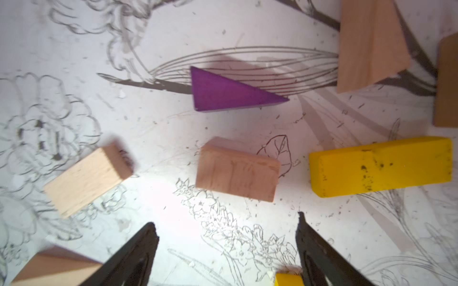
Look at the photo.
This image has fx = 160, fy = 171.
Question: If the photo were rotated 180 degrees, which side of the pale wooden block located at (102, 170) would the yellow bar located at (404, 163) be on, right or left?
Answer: left

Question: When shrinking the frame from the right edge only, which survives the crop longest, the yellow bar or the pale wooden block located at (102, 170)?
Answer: the pale wooden block

